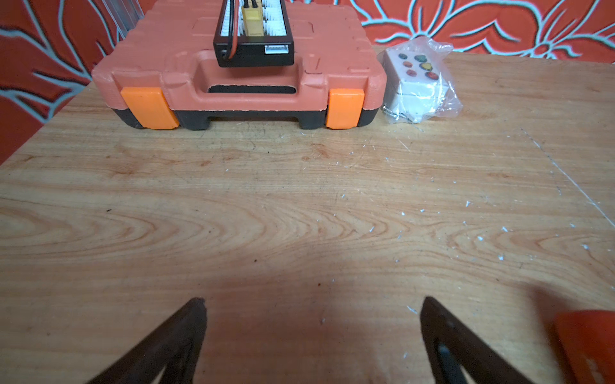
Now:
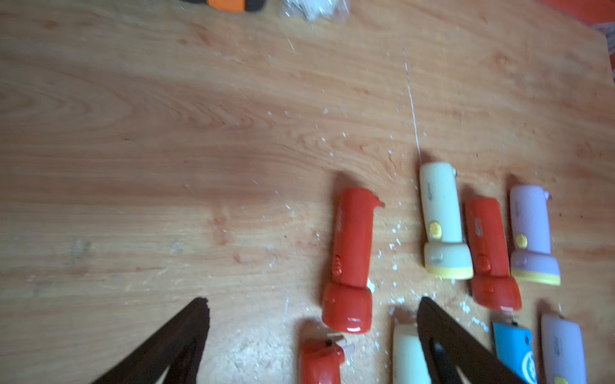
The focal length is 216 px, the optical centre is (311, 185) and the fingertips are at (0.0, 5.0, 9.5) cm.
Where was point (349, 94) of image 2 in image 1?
[486, 181]
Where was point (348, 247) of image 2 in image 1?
out of view
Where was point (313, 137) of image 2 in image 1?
[466, 236]
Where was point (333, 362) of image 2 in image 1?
out of view
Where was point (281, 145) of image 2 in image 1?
[430, 252]
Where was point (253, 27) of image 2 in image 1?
[364, 137]
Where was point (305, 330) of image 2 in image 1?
out of view
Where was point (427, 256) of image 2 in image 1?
out of view
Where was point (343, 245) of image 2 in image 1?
out of view
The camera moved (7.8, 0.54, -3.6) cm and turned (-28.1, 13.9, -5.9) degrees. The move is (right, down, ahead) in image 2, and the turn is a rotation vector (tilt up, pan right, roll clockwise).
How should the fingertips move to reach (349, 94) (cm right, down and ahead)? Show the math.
Match in image 1: (486, 181)
Lens distortion: small
Corrected for the turn = (486, 181) rotated by (28.1, -13.9, 5.9) degrees = (430, 90)
Disparity in x = 430 − 349 = 81 px
Pixels from centre = 430 − 311 = 119 px
Depth = (focal length × move right − pixels from centre × move ahead) ÷ disparity = (216 × 7.8 − 119 × (-3.6)) ÷ 81 = (1684.8 − (-428.4)) ÷ 81 = 2113.2 ÷ 81 = 26.1 cm
Right of the camera ≈ 4.6 cm
Down from the camera ≈ -10.3 cm
From the fingertips = (right, down, depth) − fingertips = (4.6, -10.3, 26.1) − (0.0, 5.0, 9.5) = (4.6, -15.3, 16.6) cm
Between the fingers? no
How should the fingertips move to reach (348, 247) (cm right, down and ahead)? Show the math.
Match in image 1: out of view, so can't triangulate
Estimated depth ≈ 20.2 cm
Right of the camera ≈ 3.5 cm
Down from the camera ≈ 5.4 cm
From the fingertips = (right, down, depth) − fingertips = (3.5, 5.4, 20.2) − (0.0, 5.0, 9.5) = (3.5, 0.4, 10.7) cm
Between the fingers? no
